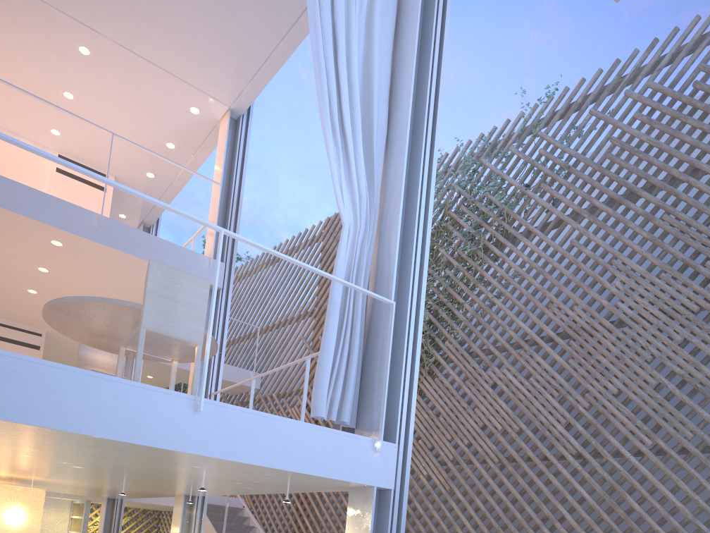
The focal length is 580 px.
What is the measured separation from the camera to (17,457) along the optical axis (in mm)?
2104

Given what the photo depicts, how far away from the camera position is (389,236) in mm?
2348

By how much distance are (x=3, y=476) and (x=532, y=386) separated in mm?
3265

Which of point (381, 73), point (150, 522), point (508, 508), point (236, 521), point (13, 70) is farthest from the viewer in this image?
point (150, 522)

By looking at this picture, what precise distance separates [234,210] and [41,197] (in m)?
1.14

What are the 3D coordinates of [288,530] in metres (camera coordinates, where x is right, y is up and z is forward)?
(-0.61, -2.27, 4.84)

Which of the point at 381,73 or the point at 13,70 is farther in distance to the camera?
the point at 13,70

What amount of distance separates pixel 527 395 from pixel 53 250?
2980 millimetres

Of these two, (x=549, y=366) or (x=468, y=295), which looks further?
(x=468, y=295)

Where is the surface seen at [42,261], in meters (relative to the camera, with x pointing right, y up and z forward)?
(-1.90, 0.02, 3.82)

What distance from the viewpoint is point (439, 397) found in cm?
419

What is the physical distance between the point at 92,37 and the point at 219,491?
2703 mm

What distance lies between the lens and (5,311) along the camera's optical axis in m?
4.70

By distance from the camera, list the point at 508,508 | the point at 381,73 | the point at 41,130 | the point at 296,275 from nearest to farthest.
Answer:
the point at 381,73 < the point at 508,508 < the point at 41,130 < the point at 296,275

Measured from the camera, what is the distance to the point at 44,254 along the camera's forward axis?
3.74 metres

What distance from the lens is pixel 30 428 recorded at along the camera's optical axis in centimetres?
141

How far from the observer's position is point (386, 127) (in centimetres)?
258

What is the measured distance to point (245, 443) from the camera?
1.67 meters

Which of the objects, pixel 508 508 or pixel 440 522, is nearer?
pixel 508 508

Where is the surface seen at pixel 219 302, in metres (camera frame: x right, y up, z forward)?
(-0.86, -0.22, 3.87)

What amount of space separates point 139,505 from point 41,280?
264 cm

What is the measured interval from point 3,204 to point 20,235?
275mm

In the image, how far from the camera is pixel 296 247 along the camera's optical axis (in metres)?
6.49
